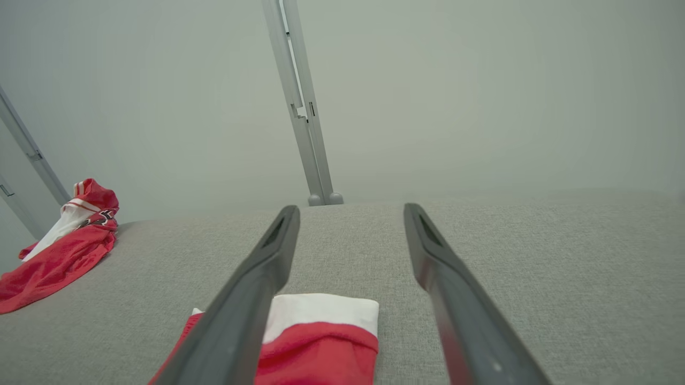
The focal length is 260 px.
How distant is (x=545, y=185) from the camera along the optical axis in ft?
2.192

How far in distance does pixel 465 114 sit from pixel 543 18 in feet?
0.767

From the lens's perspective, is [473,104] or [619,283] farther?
[473,104]

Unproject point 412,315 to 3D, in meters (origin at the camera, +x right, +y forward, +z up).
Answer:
(0.064, 0.234, -0.111)

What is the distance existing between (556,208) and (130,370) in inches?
20.27

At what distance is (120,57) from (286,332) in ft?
2.913

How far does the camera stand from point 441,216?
1.213 ft

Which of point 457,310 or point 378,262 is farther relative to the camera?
point 378,262

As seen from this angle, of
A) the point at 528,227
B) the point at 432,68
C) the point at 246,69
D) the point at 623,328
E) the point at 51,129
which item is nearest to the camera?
the point at 623,328

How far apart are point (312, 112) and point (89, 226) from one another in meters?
0.509

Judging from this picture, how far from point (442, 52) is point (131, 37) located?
2.576ft

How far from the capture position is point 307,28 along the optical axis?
59.9 centimetres

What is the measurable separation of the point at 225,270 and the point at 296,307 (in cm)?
16.0

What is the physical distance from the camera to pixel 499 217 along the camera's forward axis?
34.5 cm

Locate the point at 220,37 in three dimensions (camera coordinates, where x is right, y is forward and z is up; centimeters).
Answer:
(-29.5, 63.6, 37.6)

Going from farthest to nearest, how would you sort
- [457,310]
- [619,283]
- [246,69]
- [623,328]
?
[246,69] → [619,283] → [623,328] → [457,310]

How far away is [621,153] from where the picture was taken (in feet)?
1.989

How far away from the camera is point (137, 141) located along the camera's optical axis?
81.5 centimetres

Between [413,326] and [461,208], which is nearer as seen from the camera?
[413,326]

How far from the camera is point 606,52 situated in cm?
52.4

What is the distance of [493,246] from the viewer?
29.6cm

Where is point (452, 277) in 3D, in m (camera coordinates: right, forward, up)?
(0.032, 0.074, -0.024)

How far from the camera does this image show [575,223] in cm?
31.3
